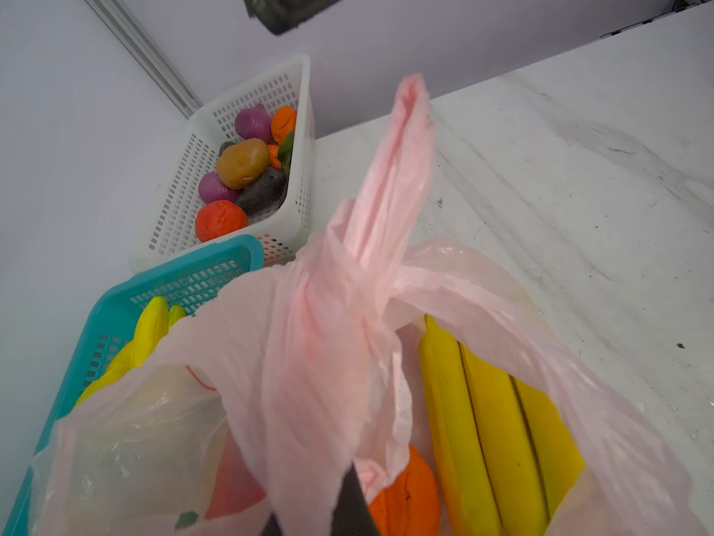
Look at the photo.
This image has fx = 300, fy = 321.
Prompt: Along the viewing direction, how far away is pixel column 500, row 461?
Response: The depth is 18.6cm.

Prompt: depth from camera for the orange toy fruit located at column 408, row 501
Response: 17.6cm from the camera.

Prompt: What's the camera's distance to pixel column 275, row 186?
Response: About 44.5cm.

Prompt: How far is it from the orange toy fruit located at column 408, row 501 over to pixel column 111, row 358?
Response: That's roughly 37.4cm.

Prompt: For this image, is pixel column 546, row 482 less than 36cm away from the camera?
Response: Yes.

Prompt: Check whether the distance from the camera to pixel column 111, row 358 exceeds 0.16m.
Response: Yes.

